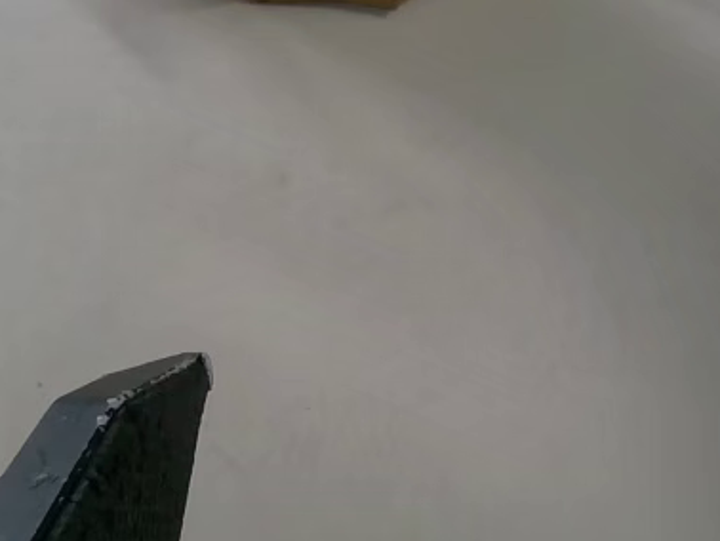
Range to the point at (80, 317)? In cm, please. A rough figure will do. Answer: Maybe 12 centimetres.
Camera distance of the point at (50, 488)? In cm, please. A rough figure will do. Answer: I'd estimate 6 centimetres.
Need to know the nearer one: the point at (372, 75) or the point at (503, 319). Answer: Looks like the point at (503, 319).
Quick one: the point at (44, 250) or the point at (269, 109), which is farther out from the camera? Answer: The point at (269, 109), it's more distant.
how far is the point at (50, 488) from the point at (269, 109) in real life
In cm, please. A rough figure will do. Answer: approx 11 centimetres
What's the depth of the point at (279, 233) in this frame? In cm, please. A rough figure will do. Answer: 14 centimetres, roughly.
